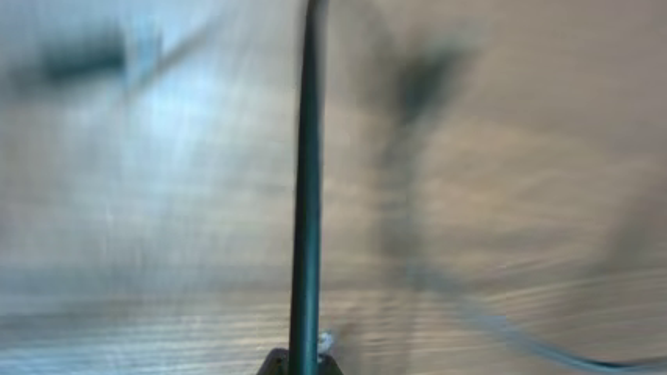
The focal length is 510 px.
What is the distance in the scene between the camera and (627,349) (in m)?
0.360

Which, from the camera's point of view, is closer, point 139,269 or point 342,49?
point 139,269

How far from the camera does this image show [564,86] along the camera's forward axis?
0.984 ft

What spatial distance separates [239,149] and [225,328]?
76 millimetres

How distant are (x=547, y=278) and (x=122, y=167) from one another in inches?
9.83

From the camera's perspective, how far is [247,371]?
22.0cm

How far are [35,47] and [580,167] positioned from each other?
0.293m

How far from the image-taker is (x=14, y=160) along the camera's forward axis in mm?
168

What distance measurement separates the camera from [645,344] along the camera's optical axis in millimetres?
371

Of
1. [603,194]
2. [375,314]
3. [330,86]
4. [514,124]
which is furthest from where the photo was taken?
[603,194]

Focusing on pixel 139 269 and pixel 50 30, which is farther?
pixel 139 269

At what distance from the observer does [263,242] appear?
21.7 cm

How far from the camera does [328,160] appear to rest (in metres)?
0.228

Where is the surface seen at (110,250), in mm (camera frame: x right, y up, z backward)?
(-84, -24, -187)

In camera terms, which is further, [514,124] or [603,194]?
[603,194]

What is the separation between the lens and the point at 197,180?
0.201 meters

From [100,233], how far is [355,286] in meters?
0.117

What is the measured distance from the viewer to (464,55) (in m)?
0.261

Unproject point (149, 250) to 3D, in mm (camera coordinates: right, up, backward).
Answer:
(-72, -25, -194)

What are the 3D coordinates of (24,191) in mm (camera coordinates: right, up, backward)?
(-108, -1, -171)

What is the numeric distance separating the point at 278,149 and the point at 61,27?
0.304ft

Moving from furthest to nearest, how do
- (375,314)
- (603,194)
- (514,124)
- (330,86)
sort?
(603,194) > (514,124) > (375,314) > (330,86)

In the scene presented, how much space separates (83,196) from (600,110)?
0.293 m
